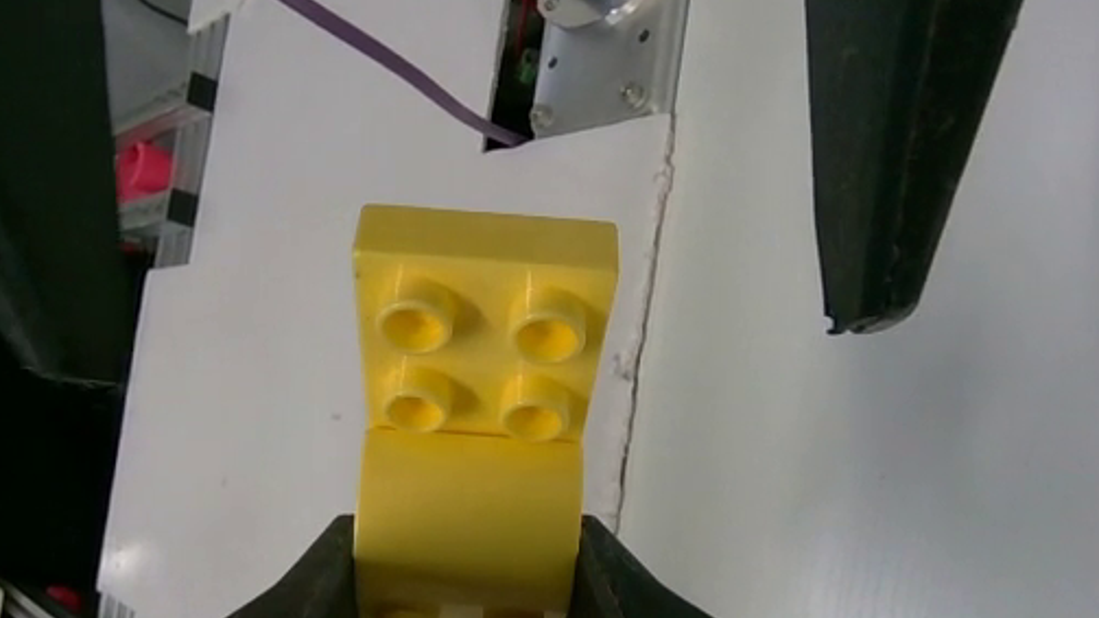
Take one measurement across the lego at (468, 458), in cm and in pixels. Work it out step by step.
Real size: about 3.1 cm
Edge pixels: (363, 450), (581, 467)
Size in pixels = sqrt((581 - 363)^2 + (467 - 450)^2) = 219 px
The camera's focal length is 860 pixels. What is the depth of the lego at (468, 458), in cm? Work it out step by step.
Depth = focal length * real size / size in pixels = 860 * 3.1 / 219 = 12.2 cm
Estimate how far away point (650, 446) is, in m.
0.387
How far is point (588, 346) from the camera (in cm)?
10.9
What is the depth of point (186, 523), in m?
0.702
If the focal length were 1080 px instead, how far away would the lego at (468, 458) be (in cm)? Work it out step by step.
Depth = focal length * real size / size in pixels = 1080 * 3.1 / 219 = 15.3 cm
